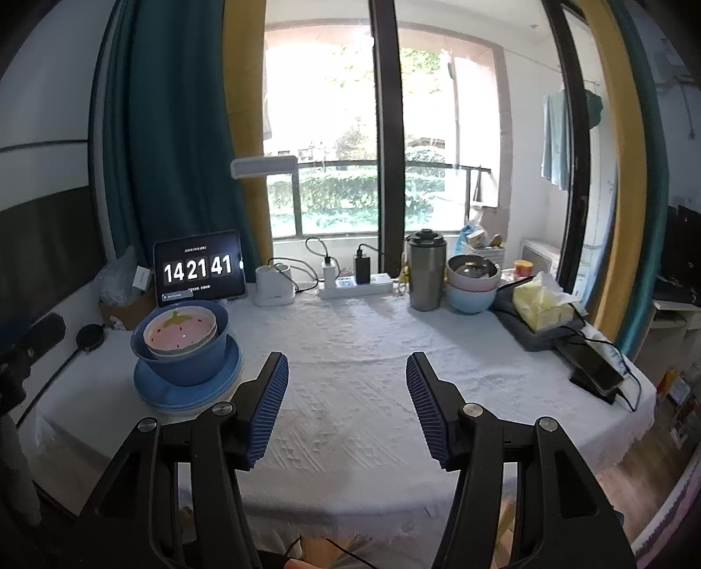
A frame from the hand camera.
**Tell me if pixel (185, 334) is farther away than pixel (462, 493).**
yes

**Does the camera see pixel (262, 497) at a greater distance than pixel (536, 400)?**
no

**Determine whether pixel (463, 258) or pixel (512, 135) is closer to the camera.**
pixel (463, 258)

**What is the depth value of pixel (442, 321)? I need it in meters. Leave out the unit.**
0.51

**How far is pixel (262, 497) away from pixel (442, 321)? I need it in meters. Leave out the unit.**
0.44

